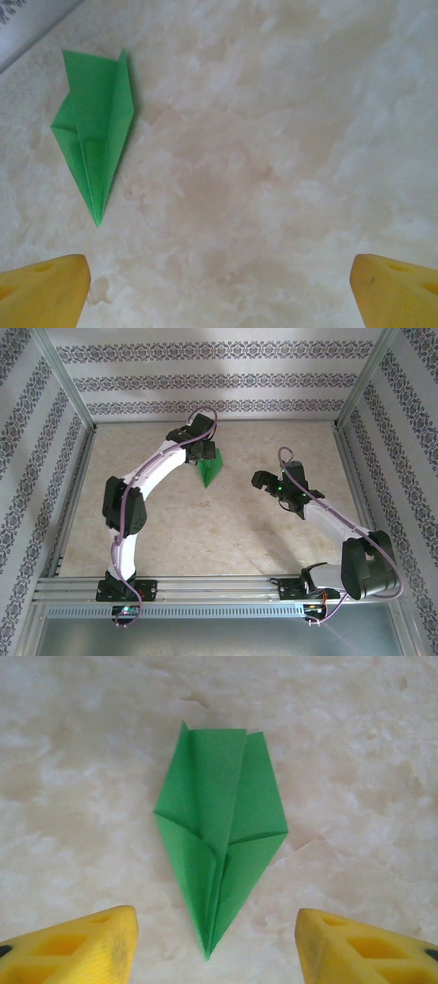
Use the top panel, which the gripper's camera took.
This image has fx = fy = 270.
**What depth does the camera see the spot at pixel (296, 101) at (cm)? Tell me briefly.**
Estimated at 20.5 cm.

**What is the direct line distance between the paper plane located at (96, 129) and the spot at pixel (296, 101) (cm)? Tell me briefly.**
Best guess: 22.4 cm.

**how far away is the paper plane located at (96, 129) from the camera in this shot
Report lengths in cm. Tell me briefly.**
30.7 cm.

